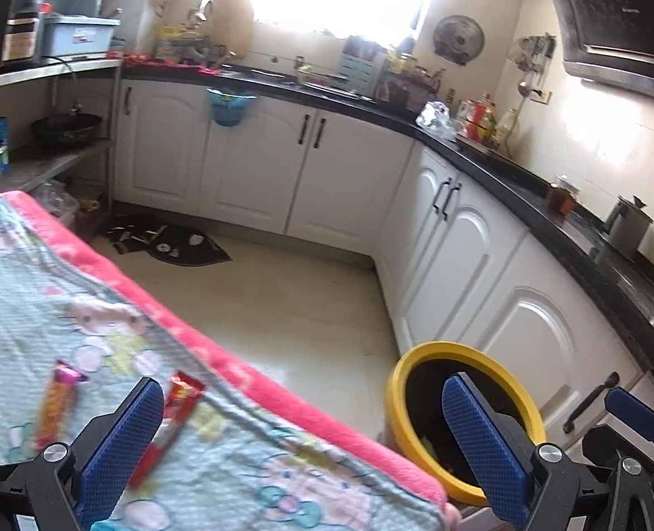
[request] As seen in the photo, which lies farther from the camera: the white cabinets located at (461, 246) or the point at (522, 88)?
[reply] the point at (522, 88)
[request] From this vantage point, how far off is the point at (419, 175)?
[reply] 125 centimeters
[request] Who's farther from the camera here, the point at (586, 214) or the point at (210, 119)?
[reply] the point at (210, 119)
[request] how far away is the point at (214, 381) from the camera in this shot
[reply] 28 centimeters
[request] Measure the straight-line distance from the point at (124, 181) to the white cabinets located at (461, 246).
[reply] 140 centimeters
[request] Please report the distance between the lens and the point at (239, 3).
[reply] 137 centimeters
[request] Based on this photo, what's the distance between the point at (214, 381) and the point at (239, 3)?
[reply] 188 centimeters
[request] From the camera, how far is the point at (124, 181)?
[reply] 134 centimeters
